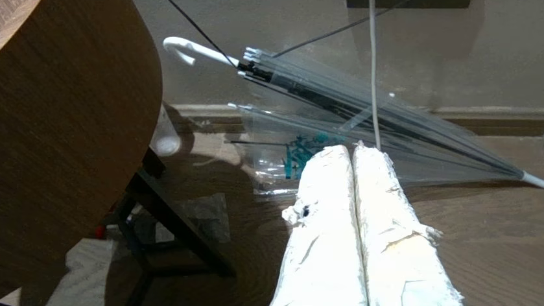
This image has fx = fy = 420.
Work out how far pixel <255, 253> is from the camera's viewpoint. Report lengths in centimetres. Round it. 77 cm
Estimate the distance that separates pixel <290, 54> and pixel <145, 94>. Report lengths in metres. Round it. 0.36 m
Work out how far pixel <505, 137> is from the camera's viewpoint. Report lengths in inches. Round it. 32 in
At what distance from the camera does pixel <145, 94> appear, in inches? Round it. 15 in
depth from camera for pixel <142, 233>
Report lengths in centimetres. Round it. 81 cm
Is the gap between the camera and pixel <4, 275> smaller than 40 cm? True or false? true
